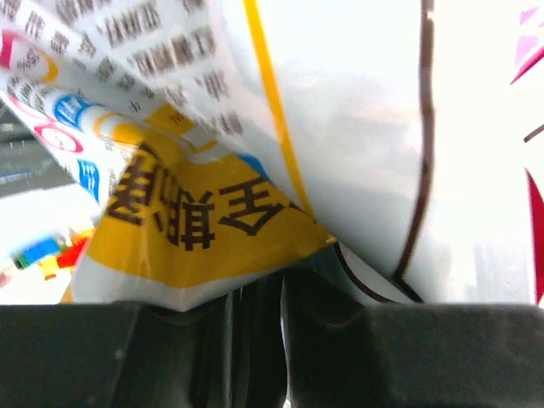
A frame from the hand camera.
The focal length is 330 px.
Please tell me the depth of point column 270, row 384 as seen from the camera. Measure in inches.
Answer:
approx. 3.8 inches
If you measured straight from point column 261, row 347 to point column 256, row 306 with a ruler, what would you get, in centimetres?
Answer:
approx. 1.2 centimetres
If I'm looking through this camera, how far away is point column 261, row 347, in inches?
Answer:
approx. 3.9 inches
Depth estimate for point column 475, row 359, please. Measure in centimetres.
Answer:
approx. 3.1 centimetres
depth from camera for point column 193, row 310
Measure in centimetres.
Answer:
approx. 7.2 centimetres
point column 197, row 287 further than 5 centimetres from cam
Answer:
yes
